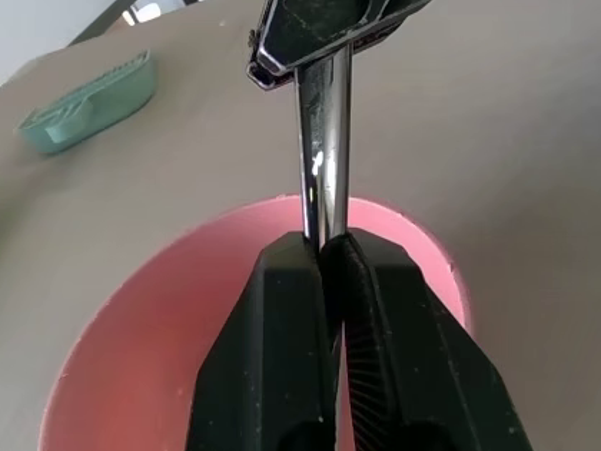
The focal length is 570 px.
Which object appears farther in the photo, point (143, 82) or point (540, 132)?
point (143, 82)

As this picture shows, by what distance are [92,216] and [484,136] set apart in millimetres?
244

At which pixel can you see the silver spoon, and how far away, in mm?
(322,148), 94 mm

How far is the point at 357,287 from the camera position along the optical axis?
7.9 cm

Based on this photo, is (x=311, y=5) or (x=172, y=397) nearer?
(x=311, y=5)

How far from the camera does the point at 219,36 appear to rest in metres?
0.515

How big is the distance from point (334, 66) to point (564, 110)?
0.209 metres

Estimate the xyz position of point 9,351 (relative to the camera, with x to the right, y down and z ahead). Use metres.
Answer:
(-0.156, 0.067, 0.295)

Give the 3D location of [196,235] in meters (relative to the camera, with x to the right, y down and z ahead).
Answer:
(-0.038, 0.003, 0.204)

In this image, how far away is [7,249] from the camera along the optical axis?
1.229 ft

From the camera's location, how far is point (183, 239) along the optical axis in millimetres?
205

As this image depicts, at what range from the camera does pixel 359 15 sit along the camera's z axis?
0.080m

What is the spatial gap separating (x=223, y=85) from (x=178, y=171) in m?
0.104

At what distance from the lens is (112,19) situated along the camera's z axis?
1095mm

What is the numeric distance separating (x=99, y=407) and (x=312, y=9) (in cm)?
14.7

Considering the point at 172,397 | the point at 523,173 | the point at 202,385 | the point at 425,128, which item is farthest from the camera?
the point at 425,128

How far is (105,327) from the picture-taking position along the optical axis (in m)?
0.193

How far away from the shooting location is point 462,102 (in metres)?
0.293
